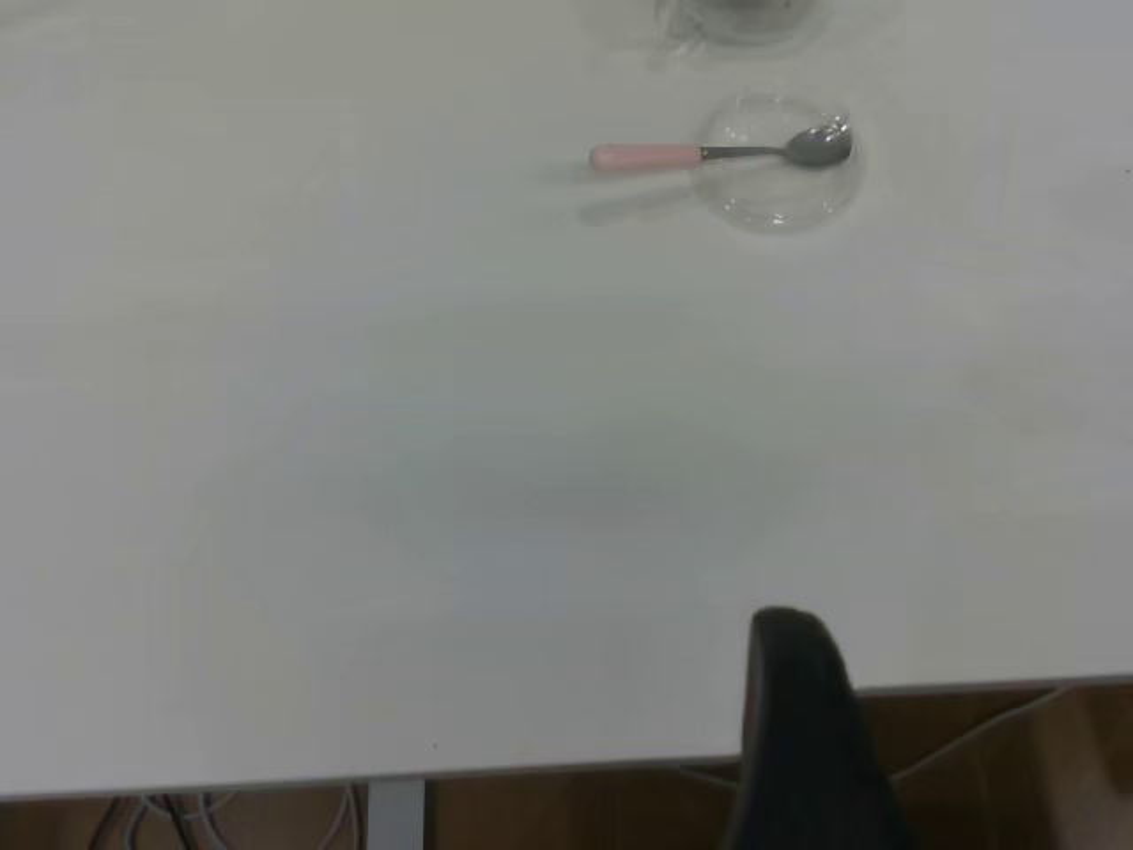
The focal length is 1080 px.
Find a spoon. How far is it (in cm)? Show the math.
Location: (824, 146)
Edge pixels: (596, 169), (853, 141)
Apparent size = √((853 − 596)² + (169 − 141)²) = 259 px
Real size ≈ 13.6 cm
Depth = focal length × real size / apparent size = 1080 × 13.6 / 259 = 56.7 cm
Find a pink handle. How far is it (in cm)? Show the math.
Location: (608, 158)
Edge pixels: (590, 158), (700, 158)
Apparent size = 700 − 590 = 110 px
Real size ≈ 5.8 cm
Depth = focal length × real size / apparent size = 1080 × 5.8 / 110 = 56.9 cm
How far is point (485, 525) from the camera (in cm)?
48.8
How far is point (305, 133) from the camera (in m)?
0.584
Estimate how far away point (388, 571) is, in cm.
47.9
